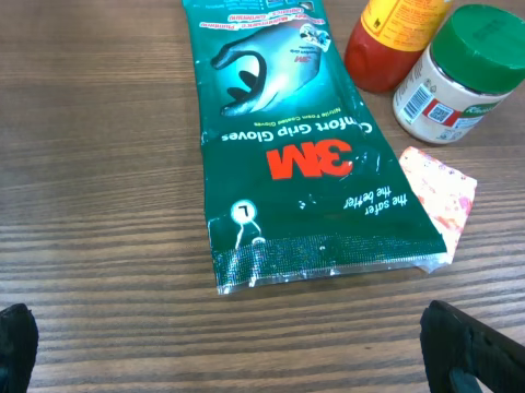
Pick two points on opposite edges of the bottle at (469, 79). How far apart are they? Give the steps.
Real size ≈ 6.5 cm
Endpoints: (432, 42), (496, 106)
Size in pixels = √((496 - 432)² + (106 - 42)²) = 91 px
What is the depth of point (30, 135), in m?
0.258
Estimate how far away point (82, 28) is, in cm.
31.7
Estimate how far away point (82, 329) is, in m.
0.201
